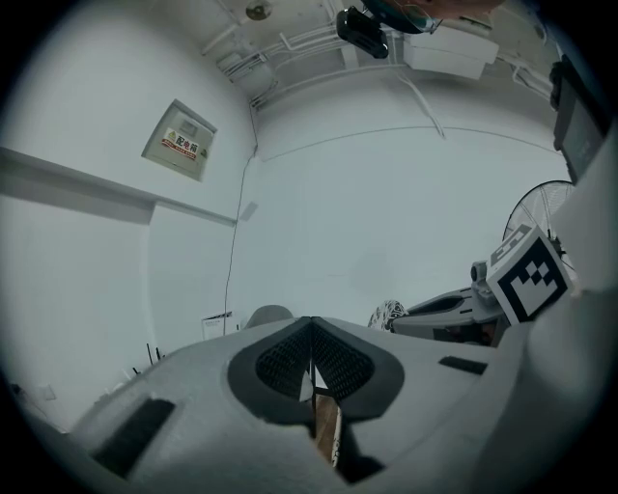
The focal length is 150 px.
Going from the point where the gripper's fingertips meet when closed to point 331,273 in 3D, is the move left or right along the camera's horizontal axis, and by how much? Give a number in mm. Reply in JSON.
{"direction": "right", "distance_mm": 148}

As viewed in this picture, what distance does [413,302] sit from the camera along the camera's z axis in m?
0.777

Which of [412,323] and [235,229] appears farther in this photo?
[235,229]

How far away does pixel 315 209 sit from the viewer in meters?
1.094

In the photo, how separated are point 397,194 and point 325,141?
0.779m

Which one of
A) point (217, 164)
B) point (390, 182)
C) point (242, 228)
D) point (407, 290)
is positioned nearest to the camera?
point (407, 290)

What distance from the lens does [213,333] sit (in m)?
0.915

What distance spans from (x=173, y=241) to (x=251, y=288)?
2.391ft

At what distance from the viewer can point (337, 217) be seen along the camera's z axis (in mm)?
1024

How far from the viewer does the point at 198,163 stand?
2.873 feet

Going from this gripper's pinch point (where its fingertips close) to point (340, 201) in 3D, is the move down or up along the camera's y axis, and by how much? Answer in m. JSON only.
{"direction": "up", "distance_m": 0.380}

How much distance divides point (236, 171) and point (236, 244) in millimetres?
697

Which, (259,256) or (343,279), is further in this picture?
(259,256)

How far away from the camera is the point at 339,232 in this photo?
3.305 feet

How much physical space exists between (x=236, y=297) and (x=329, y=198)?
118.6cm

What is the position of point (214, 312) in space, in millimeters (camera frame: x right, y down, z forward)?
(-754, 534, 989)

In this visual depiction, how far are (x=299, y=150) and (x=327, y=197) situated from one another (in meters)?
0.596

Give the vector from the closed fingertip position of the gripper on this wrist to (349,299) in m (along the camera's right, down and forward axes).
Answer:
(0.261, 0.311, 0.820)

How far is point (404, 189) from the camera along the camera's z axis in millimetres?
874

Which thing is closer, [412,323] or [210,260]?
[412,323]

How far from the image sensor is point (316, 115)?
47.01 inches

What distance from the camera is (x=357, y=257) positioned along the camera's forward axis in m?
0.943

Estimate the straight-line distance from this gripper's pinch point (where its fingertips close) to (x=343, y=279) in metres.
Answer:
0.897

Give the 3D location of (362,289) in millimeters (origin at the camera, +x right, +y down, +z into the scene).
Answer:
(351, 293, 906)

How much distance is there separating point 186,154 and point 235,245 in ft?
2.781

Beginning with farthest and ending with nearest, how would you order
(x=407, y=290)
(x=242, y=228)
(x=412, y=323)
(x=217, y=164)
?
(x=242, y=228) → (x=217, y=164) → (x=407, y=290) → (x=412, y=323)

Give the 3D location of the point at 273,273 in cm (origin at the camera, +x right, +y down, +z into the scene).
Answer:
(-28.9, 22.8, 115.9)
